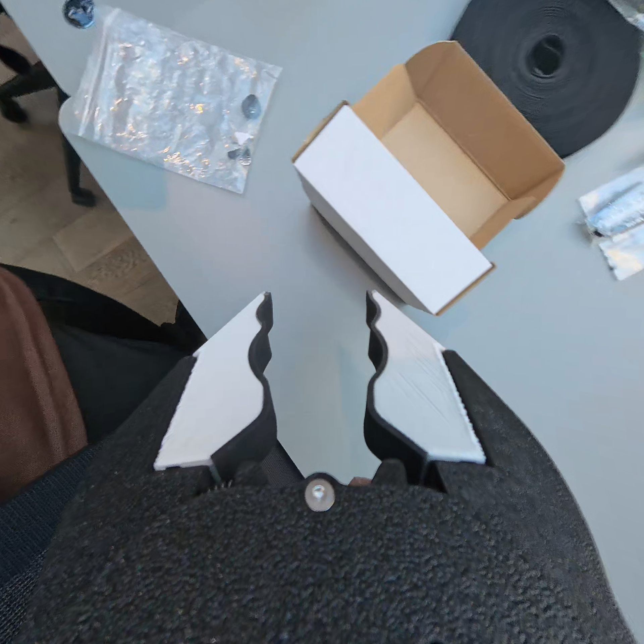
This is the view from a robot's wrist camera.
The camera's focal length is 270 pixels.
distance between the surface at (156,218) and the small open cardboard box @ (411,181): 26.1 cm
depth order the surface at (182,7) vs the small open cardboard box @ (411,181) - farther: the surface at (182,7)
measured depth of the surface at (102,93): 28.0 cm
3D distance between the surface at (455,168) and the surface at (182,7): 33.3 cm
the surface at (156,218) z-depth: 28.9 cm
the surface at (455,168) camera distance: 29.1 cm
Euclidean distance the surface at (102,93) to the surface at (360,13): 28.1 cm
